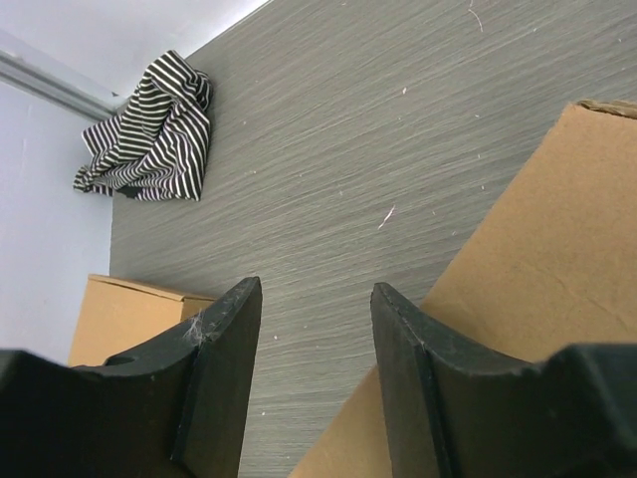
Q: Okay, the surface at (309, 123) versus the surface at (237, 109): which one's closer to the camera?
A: The surface at (309, 123)
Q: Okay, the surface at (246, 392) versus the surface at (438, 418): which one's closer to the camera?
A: The surface at (438, 418)
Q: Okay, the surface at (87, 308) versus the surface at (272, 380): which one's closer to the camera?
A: The surface at (272, 380)
